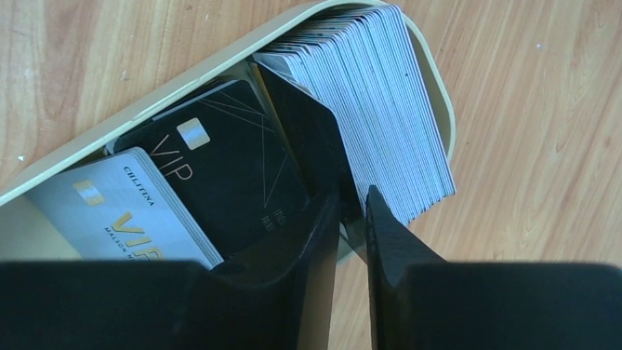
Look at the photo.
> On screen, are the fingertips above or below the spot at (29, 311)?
Above
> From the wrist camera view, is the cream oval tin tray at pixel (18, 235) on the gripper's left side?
Yes
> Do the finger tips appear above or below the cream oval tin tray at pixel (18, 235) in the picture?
Above
